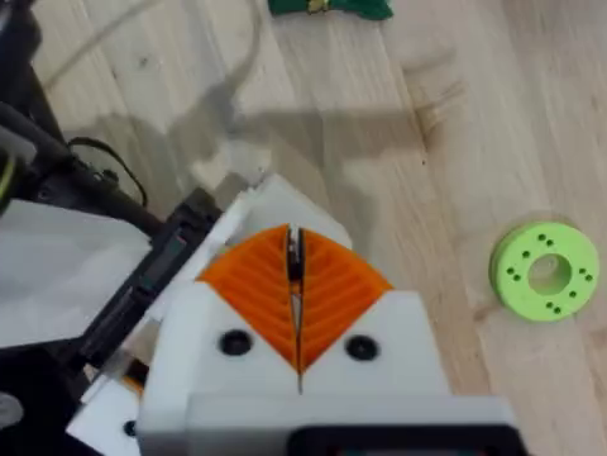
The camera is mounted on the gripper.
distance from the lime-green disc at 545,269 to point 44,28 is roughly 18.8 inches
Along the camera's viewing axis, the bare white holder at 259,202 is 8.5 inches out.
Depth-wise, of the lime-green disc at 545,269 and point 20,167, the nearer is point 20,167.
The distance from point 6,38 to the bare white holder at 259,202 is 5.3 inches.
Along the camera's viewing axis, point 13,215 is 5.7 inches out.
